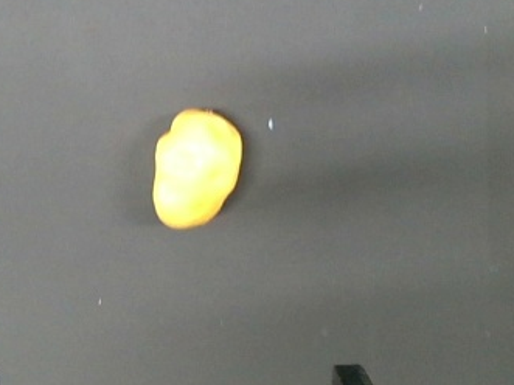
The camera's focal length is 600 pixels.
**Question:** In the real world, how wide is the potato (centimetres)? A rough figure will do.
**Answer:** About 7 cm.

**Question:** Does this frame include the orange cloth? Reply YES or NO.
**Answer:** NO

